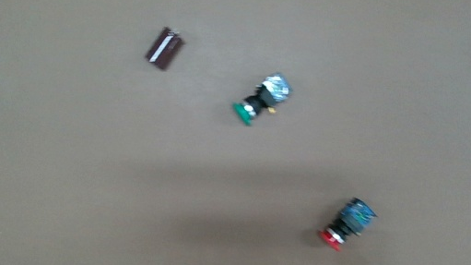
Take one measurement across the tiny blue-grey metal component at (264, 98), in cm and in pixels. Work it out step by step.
Physical span: about 8.0 cm
Edges: (240, 118), (286, 81)
Apparent span = sqrt((286 - 240)^2 + (118 - 81)^2) = 59 px
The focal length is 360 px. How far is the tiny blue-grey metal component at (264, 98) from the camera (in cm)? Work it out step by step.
Distance from the camera = focal length * physical span / apparent span = 360 * 8.0 / 59 = 48.8 cm
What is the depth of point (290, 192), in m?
0.533
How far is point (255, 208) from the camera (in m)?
0.538
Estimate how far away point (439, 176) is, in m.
0.525
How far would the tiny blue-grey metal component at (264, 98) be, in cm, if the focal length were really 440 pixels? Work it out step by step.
Distance from the camera = focal length * physical span / apparent span = 440 * 8.0 / 59 = 59.7 cm
